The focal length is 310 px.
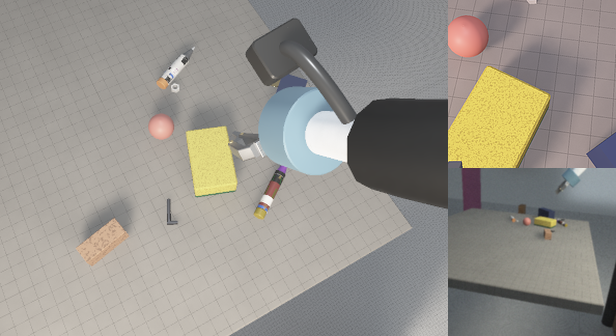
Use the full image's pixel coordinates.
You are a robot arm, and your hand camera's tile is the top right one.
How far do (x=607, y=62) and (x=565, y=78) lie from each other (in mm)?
46

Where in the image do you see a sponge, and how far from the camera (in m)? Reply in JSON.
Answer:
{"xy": [493, 132], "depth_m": 0.254}

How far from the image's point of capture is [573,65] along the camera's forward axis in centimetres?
31.0

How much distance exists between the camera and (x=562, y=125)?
0.291 meters

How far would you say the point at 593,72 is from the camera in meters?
0.307

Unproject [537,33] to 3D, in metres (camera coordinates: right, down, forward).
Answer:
(0.006, -0.052, 0.322)

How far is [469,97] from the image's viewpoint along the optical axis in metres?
0.264

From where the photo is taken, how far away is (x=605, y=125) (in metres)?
0.290

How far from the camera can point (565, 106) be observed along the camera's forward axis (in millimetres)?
297

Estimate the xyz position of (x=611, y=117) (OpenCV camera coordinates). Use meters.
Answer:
(0.075, 0.032, 0.293)

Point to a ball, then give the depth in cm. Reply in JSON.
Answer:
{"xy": [467, 36], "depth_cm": 27.9}

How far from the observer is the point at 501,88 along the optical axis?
266mm

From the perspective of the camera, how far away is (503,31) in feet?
1.059
